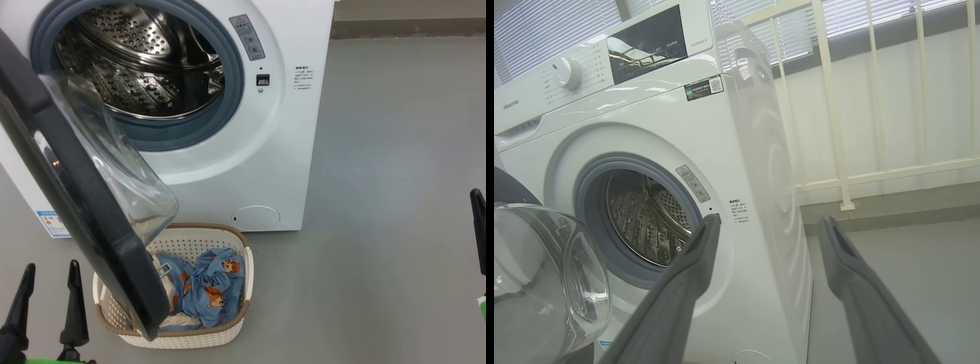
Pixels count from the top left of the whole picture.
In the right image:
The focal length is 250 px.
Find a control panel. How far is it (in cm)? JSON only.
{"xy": [645, 45], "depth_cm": 40.1}
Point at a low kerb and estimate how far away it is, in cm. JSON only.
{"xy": [945, 197], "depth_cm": 118.0}
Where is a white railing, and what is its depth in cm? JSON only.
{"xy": [832, 100], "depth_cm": 116.7}
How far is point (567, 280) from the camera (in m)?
0.419
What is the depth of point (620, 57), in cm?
41.8
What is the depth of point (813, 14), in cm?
109.0
